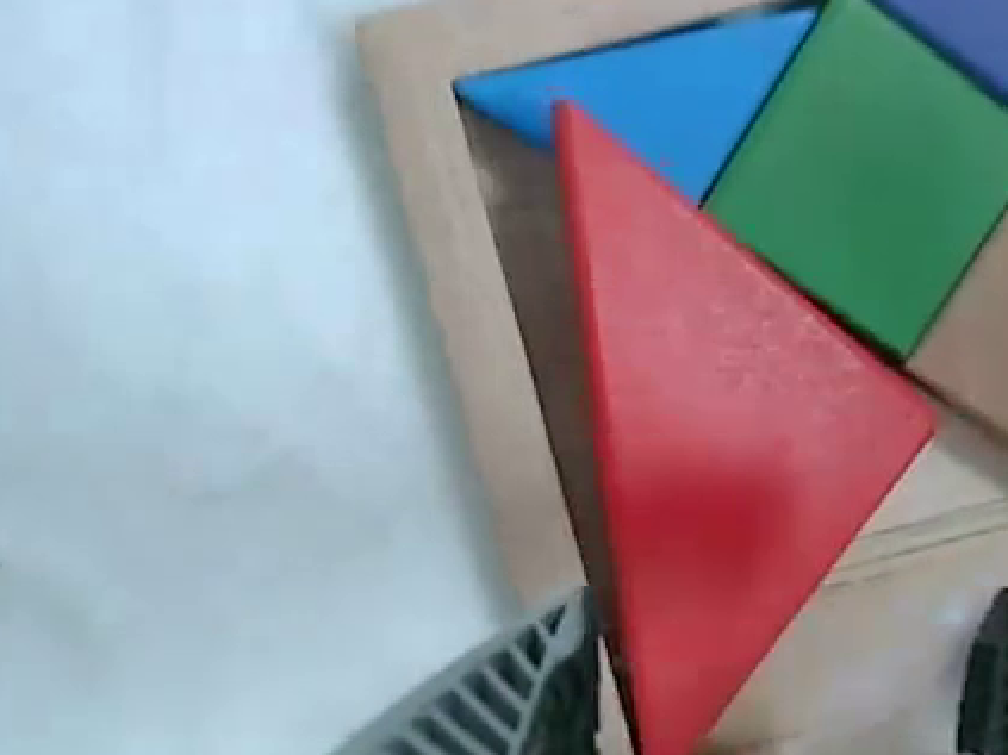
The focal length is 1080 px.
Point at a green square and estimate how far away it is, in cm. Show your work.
Pixel: (875, 172)
Edges: (797, 283), (945, 61)
Span in the image = √((945 − 797)² + (283 − 61)²) = 267 px
Real span ≈ 3.1 cm
Distance from the camera = focal length × real span / span in the image = 1080 × 3.1 / 267 = 12.5 cm
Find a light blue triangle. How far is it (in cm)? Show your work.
Pixel: (663, 91)
Edges: (634, 41), (665, 178)
Span in the image = √((665 − 634)² + (178 − 41)²) = 140 px
Real span ≈ 1.6 cm
Distance from the camera = focal length × real span / span in the image = 1080 × 1.6 / 140 = 12.3 cm
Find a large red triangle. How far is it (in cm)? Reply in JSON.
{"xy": [711, 434], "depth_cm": 13.5}
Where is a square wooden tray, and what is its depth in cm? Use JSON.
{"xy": [449, 317], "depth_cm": 13.5}
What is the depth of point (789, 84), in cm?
13.0
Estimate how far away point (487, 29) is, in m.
0.126
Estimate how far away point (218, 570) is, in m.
0.144
